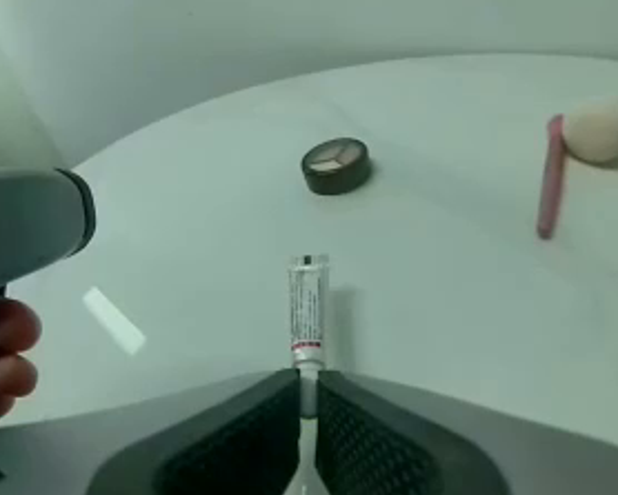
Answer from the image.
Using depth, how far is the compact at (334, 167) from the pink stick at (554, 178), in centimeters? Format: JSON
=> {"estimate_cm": 14}
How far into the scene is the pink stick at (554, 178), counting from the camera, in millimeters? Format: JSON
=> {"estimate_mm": 174}
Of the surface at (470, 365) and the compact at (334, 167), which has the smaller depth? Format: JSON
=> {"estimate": "surface at (470, 365)"}
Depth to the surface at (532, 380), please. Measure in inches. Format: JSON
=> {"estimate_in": 4}
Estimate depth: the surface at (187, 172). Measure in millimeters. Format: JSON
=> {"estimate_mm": 335}
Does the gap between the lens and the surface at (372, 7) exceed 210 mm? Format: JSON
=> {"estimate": true}
